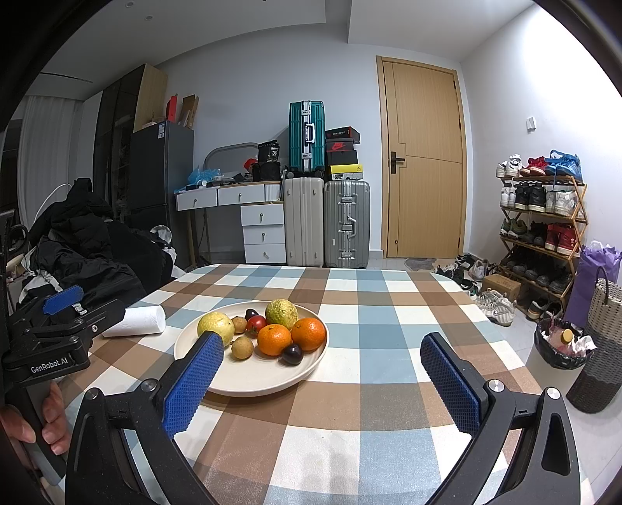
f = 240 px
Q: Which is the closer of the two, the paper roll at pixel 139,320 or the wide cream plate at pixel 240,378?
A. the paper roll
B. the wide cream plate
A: B.
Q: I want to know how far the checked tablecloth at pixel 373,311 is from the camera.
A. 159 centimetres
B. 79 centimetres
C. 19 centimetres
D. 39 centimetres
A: D.
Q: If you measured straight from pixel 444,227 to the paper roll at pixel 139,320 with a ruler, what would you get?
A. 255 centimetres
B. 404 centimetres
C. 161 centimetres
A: A.
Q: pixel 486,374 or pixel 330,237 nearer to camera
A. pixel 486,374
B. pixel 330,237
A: A.
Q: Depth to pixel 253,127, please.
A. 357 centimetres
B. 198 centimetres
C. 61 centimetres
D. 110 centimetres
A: B.
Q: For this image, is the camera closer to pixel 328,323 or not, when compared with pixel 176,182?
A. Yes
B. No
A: A.
